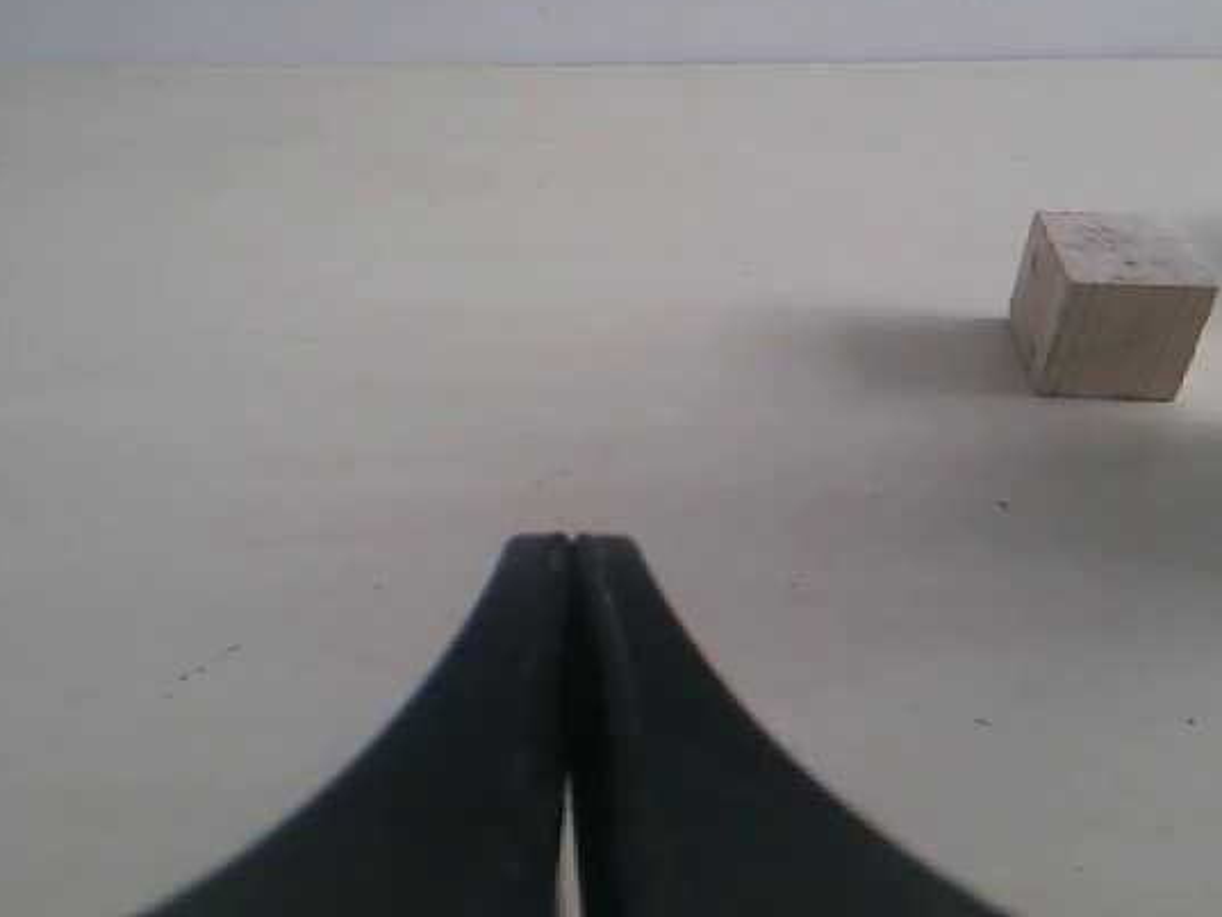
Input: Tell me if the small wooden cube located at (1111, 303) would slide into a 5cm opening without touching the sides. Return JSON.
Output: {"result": false}
